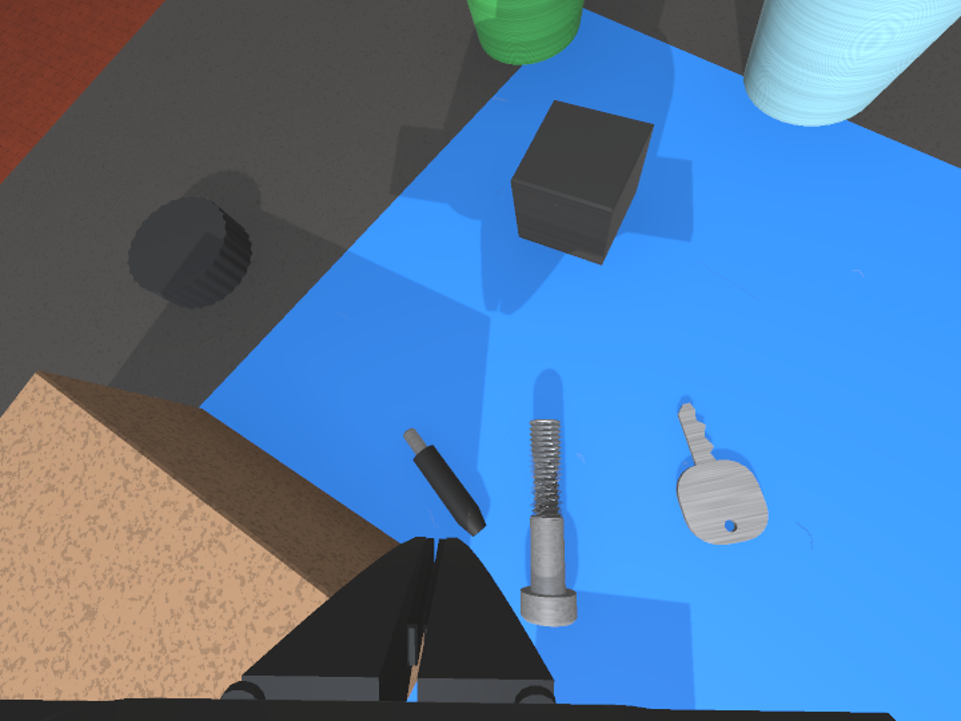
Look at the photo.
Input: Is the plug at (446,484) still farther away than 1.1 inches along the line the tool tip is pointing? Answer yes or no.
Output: Yes
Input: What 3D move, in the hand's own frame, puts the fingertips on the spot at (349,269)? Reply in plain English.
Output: 2.1 inches left, 3.0 inches up and 4.4 inches forward, gripper frame.
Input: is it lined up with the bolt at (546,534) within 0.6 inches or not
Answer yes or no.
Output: No
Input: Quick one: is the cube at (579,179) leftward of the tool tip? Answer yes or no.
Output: No
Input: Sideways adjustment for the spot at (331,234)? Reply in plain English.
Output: 2.5 inches left or so.
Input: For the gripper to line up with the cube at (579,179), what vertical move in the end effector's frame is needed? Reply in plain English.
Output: Should be 4.1 inches up.
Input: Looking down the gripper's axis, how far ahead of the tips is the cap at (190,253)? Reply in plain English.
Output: That'd be 4.2 inches.
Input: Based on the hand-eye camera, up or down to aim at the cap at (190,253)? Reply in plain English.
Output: The answer is up.
